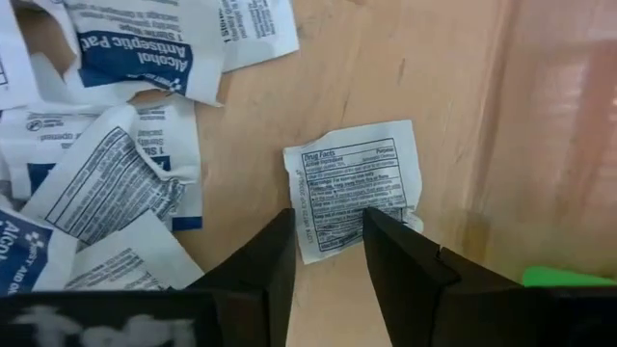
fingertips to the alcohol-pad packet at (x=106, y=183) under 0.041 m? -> no
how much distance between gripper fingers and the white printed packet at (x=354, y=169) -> It's 23 mm.
